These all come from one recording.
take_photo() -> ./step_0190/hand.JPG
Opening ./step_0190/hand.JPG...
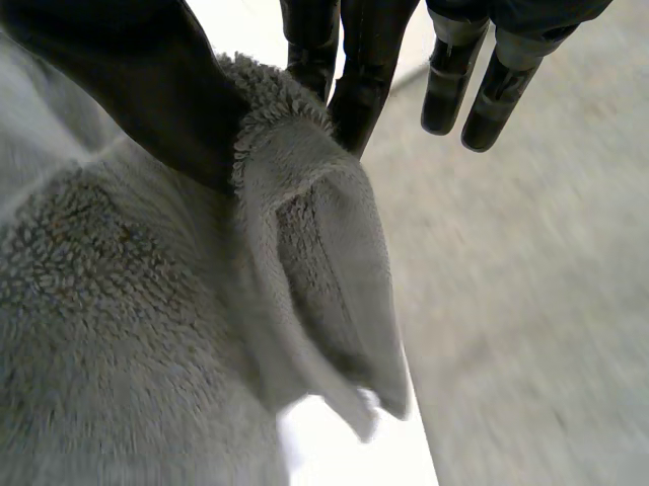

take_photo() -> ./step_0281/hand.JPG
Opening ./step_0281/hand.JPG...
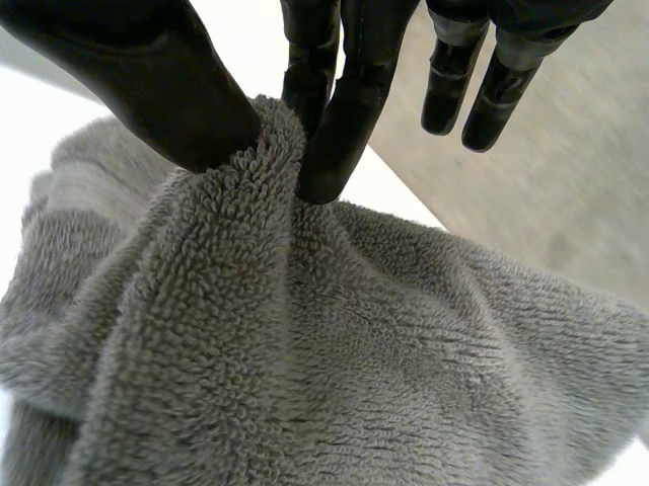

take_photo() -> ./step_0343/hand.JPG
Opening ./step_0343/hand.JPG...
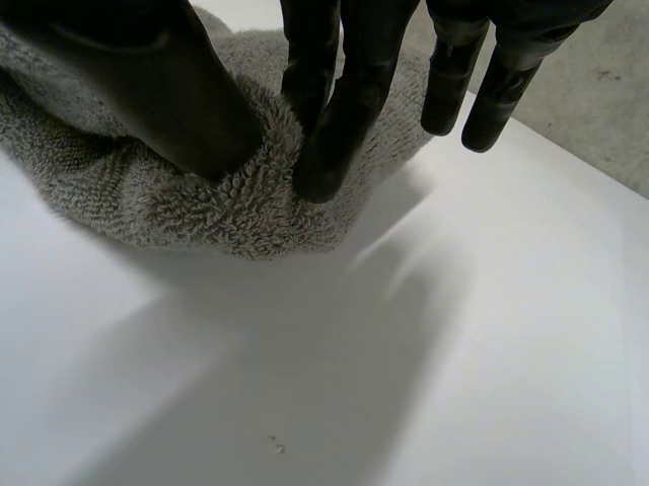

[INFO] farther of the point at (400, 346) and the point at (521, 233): point at (521, 233)
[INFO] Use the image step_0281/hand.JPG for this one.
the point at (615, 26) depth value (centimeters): 58.8
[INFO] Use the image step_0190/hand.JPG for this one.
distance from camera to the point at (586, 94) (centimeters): 63.1
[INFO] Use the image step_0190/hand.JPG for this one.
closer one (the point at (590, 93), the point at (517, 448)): point at (517, 448)
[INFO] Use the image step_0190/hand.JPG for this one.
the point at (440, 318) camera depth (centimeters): 61.0
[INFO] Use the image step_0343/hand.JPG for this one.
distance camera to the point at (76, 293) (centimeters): 21.0
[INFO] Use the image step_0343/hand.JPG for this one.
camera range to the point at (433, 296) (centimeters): 28.3
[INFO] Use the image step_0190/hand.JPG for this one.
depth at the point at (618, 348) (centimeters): 46.9
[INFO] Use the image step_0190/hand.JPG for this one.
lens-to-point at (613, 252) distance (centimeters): 51.5
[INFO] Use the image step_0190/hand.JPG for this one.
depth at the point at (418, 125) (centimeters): 81.2
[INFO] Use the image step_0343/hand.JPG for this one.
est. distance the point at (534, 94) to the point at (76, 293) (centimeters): 65.2
